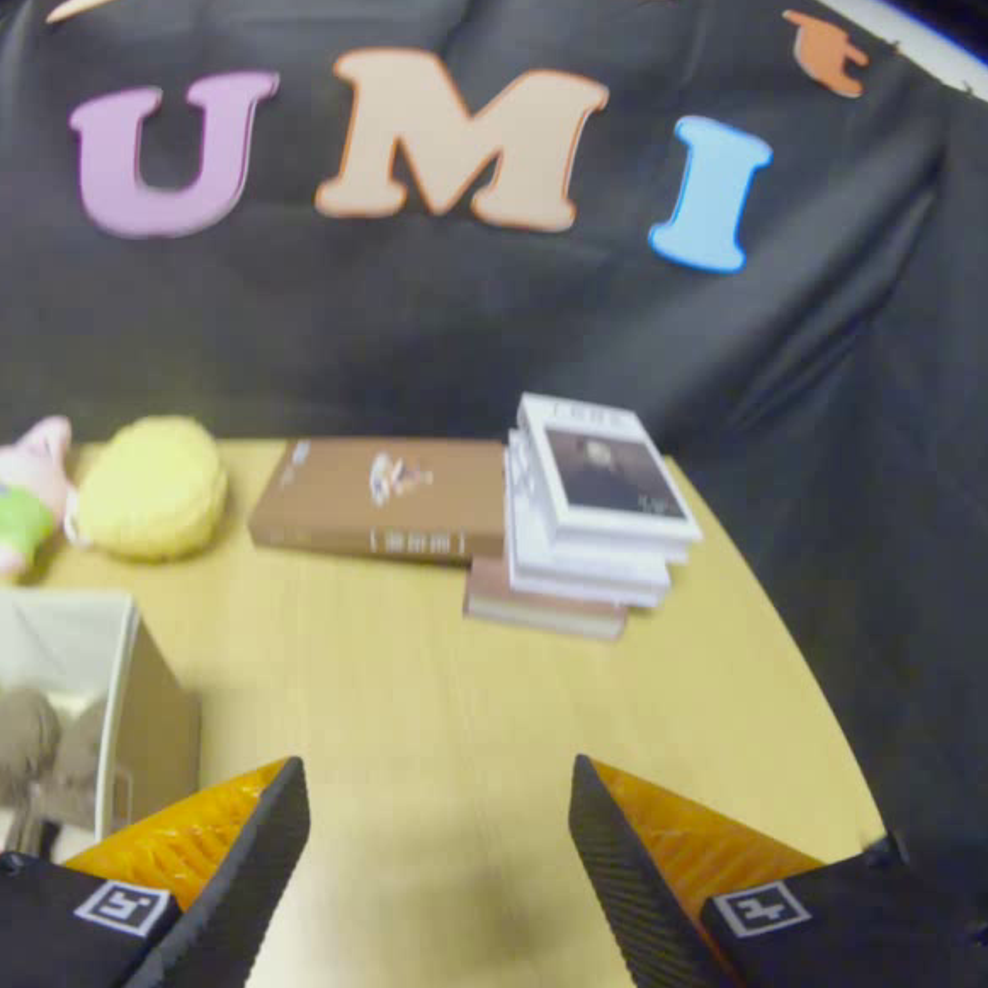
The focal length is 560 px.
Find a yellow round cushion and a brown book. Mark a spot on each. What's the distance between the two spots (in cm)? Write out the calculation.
Yellow round cushion: at (148, 502), depth ≈ 47.1 cm
Brown book: at (398, 499), depth ≈ 57.5 cm
Difference across the image ≈ 23.2 cm
Depth difference = 57.5 - 47.1 = 10.4 cm
Straight-line distance = √(difference across the image² + depth difference²) = √(23.2² + 10.4²) = 25.4 cm
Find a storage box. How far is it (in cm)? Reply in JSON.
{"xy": [80, 621], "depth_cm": 29.8}
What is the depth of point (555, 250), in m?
0.676
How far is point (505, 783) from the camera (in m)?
0.417
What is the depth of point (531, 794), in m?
0.410
